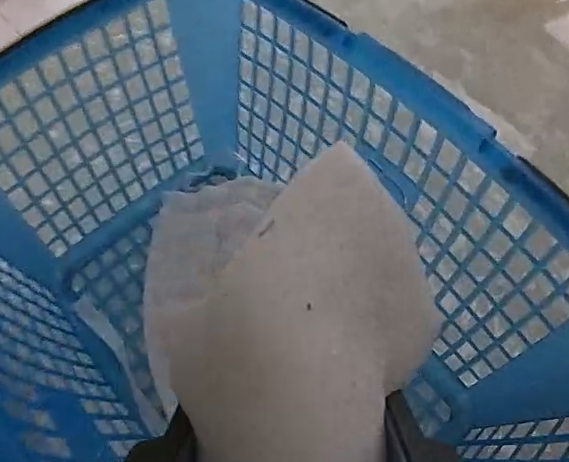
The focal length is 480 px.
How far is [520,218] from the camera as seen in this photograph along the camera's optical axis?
148mm

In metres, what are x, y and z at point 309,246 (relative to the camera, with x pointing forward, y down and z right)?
(0.109, 0.004, 0.006)

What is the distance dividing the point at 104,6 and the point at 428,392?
24.4 cm

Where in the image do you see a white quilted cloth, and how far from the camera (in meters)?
[197, 251], 0.246 meters

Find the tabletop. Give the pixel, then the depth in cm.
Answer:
(556, 64), 37.8 cm

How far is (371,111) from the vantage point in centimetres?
18.1

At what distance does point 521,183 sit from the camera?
0.144m

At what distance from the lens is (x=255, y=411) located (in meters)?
0.096

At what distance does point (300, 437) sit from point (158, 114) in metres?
0.193

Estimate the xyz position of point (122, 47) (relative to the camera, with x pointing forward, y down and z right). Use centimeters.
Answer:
(20.4, -8.8, -7.6)

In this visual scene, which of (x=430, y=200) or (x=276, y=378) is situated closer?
(x=276, y=378)

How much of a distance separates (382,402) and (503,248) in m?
0.091

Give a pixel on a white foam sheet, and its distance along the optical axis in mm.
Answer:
(299, 368), 98 mm

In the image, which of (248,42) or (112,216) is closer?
(248,42)

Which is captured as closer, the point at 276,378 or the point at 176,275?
the point at 276,378

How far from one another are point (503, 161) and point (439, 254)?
0.058 metres

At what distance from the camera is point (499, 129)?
32.4cm

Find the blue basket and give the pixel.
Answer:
(33, 376)

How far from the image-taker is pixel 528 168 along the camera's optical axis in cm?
14.2

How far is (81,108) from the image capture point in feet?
0.684

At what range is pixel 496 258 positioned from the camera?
16.7 cm
